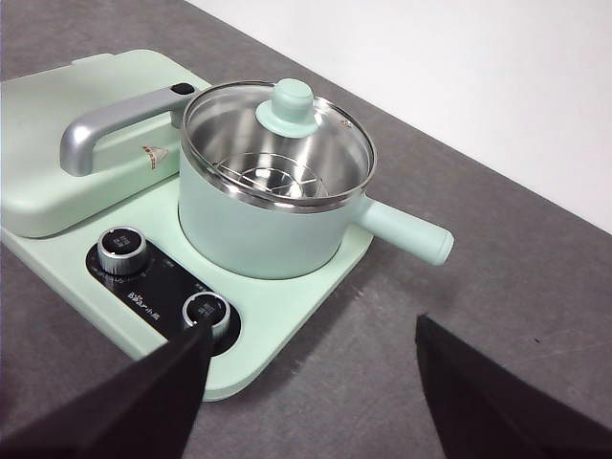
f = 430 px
claw tip to the steamer near column 250, row 234 distance:
8.0 in
